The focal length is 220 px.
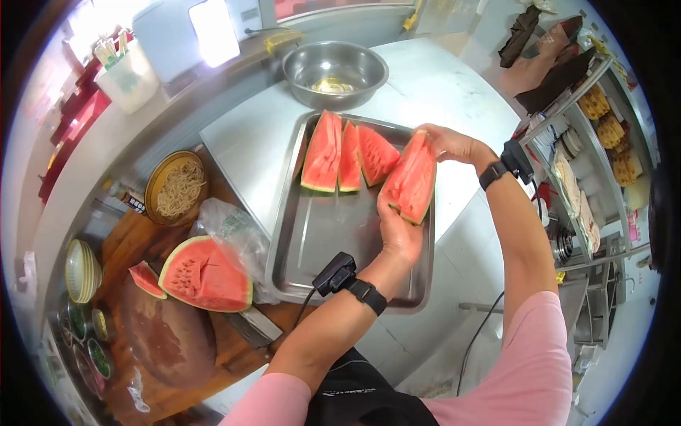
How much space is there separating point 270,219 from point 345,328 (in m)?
0.260

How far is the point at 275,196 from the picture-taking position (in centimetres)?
43.5

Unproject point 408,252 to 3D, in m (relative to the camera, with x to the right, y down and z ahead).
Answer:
(0.108, 0.049, 0.300)

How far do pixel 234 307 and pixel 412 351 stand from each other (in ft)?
3.760

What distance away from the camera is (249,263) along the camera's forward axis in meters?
0.389

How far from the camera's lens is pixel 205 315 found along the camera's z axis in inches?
16.39

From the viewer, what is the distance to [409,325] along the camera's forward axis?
112.7 centimetres

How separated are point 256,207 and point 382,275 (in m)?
0.280

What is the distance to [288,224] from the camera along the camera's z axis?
38.7 centimetres

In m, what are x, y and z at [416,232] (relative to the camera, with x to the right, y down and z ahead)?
(0.135, 0.023, 0.338)

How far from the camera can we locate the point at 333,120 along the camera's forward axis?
393 mm

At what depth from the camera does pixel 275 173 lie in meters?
0.447

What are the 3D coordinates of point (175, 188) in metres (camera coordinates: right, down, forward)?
(-0.389, -0.074, 0.429)

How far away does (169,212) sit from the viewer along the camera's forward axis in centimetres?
44.1

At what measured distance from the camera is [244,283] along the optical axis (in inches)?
15.40
